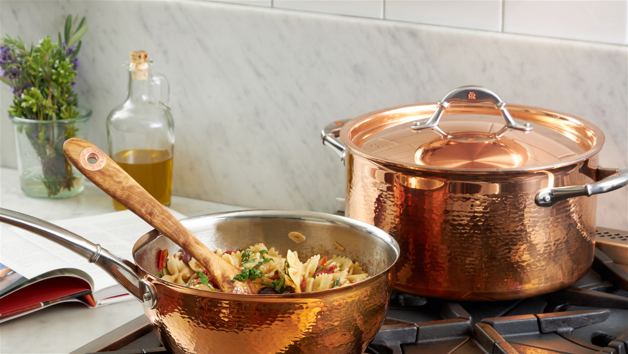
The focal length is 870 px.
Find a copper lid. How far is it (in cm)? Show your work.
Pixel: (472, 135)
Edges: (340, 131), (602, 137)
Size in the image = √((602 - 340)² + (137 - 131)²) = 262 px
Real size ≈ 26.0 cm
Distance = focal length × real size / size in the image = 870 × 26.0 / 262 = 86.3 cm
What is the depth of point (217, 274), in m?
0.781
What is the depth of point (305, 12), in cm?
110.8
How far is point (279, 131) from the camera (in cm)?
118.0
